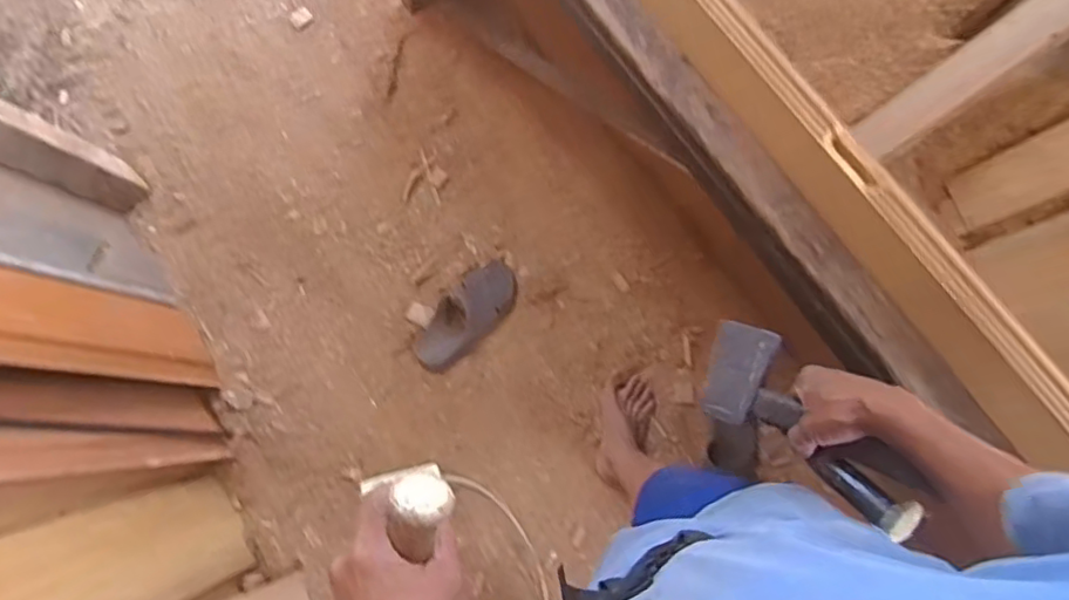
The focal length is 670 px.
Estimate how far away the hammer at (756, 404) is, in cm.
70.2
